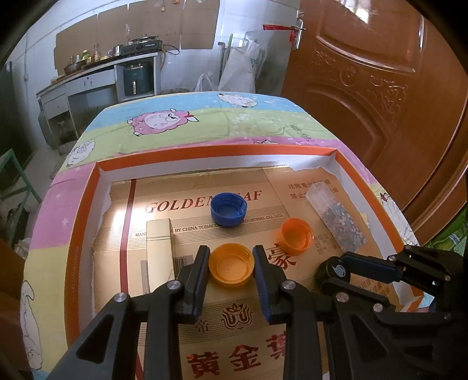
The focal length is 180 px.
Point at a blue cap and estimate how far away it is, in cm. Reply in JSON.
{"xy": [229, 209], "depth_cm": 15.4}
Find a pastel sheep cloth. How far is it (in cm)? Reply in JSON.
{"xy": [181, 123], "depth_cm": 27.3}
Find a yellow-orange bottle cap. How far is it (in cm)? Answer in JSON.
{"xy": [230, 265], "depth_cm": 12.2}
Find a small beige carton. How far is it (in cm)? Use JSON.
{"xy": [159, 251], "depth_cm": 10.8}
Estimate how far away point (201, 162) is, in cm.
18.3
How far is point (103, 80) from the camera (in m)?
0.87
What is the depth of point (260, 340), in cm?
9.6
